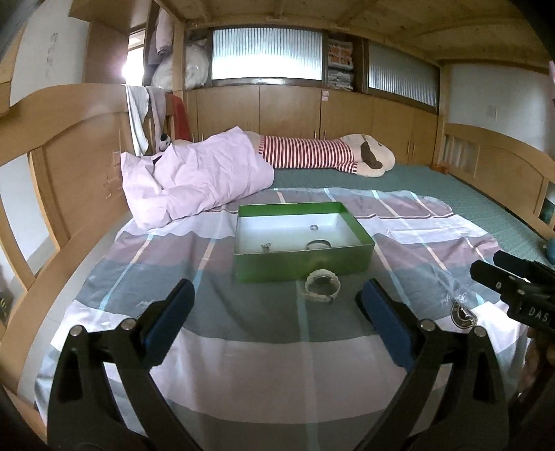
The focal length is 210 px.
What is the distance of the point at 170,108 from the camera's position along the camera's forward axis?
89.6 centimetres

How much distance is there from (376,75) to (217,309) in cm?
160.3

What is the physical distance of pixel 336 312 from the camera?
1.094ft

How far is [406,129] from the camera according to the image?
1272 millimetres

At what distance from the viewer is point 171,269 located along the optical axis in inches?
16.22

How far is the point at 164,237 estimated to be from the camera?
519mm

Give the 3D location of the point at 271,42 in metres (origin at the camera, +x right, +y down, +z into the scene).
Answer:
(-0.041, -1.123, 0.999)

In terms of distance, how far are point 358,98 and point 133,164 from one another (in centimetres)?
131.3

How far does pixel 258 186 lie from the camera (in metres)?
0.766

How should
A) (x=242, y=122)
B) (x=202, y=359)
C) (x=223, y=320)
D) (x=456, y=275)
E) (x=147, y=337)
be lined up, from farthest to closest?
(x=242, y=122) > (x=456, y=275) > (x=223, y=320) > (x=202, y=359) > (x=147, y=337)

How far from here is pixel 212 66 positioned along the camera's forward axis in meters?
1.043

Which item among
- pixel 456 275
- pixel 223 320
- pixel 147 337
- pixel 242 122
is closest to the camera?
pixel 147 337

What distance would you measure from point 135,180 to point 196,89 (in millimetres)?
843

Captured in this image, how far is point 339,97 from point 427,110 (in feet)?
2.712

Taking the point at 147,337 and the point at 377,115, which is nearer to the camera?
the point at 147,337

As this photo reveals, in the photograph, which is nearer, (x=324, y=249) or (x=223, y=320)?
(x=223, y=320)

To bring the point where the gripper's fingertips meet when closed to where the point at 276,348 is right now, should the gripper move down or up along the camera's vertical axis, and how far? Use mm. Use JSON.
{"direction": "down", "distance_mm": 156}

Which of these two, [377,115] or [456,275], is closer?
[456,275]

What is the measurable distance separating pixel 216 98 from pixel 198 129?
0.725 ft

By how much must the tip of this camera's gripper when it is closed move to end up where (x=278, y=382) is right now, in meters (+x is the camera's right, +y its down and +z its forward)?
(0.002, 0.183, 0.095)

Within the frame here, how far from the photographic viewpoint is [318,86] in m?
1.179

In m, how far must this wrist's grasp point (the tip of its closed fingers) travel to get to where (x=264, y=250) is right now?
0.350

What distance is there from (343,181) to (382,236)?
49.5cm

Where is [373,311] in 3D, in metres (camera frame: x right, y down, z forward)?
(0.048, 0.046, 0.092)

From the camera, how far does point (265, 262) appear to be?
373 mm

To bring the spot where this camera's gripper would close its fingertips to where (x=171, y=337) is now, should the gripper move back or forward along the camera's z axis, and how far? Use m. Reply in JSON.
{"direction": "back", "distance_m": 0.053}

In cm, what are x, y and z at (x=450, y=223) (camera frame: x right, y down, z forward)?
(64.1, 1.2, 59.9)
